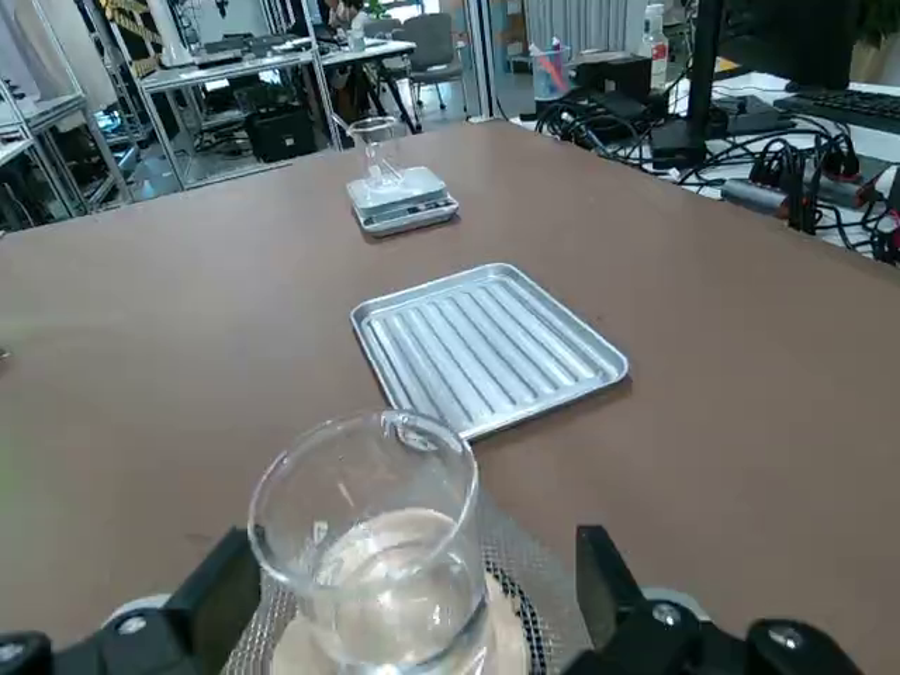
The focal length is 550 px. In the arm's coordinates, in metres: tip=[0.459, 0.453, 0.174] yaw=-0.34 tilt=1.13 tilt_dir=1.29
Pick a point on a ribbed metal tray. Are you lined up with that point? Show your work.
Ribbed metal tray: pixel (473, 350)
Where the gripper would land if it went straight down: (427, 549)
Offset right in the picture ≈ 0.008 m
Offset up in the picture ≈ 0.333 m
Picture right, in the arm's axes = (cos(yaw), sin(yaw)) = (cos(-0.34), sin(-0.34)) = (0.943, -0.333)
Picture up, in the arm's axes = (-sin(yaw), cos(yaw)) = (0.333, 0.943)
Move = offset right × picture right + offset up × picture up = 0.008 × (0.943, -0.333) + 0.333 × (0.333, 0.943) = (0.118, 0.311) m
Goal = tip + move = (0.459, 0.453) + (0.118, 0.311) = (0.577, 0.764) m
Distance to move = √(0.118² + 0.311²) = 0.333 m
Lined up (within 0.02 m)? 0.333 ≥ 0.02, so no
